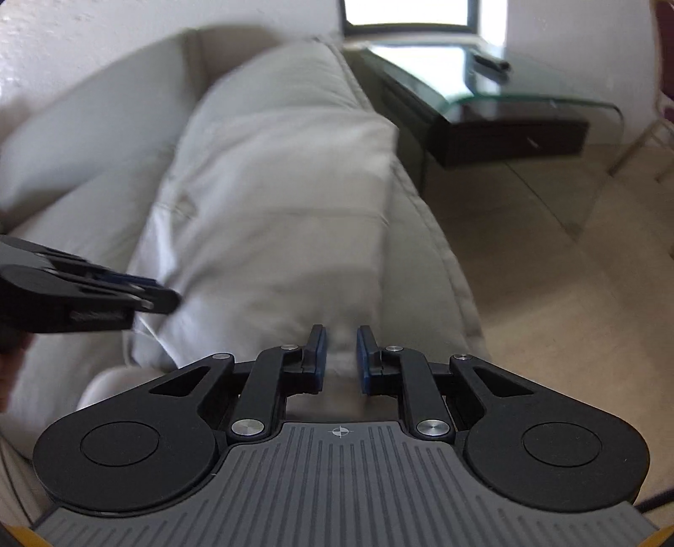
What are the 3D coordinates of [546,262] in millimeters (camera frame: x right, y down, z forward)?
(532, -23, 701)

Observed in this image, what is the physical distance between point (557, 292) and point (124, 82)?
1111 millimetres

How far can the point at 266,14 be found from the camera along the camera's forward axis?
52.2 cm

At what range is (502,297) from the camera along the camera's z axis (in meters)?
0.661

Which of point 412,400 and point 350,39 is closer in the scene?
point 412,400

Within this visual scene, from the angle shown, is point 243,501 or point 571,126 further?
point 571,126

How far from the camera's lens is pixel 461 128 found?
0.445 m

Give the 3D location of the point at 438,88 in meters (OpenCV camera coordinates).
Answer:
(0.152, -0.296, 0.428)

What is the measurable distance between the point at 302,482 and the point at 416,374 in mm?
46

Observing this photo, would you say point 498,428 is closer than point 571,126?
Yes

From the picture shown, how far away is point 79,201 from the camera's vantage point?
0.473 m

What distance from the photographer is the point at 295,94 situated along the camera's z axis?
0.337 metres

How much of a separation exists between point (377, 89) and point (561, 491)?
75.9 cm

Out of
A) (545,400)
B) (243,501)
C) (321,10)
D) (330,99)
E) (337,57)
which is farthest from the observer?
(321,10)

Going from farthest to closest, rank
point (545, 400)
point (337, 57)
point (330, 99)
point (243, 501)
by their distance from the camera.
point (337, 57) → point (330, 99) → point (545, 400) → point (243, 501)

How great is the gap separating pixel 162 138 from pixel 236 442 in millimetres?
661

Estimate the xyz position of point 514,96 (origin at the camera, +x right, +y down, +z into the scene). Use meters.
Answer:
(0.289, -0.297, 0.413)

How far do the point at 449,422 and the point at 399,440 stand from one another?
13 mm

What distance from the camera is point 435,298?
0.167 metres

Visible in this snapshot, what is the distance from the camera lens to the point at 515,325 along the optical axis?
0.615m

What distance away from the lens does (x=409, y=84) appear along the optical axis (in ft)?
1.625

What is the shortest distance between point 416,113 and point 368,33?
0.348m

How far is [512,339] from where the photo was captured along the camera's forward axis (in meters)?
0.599
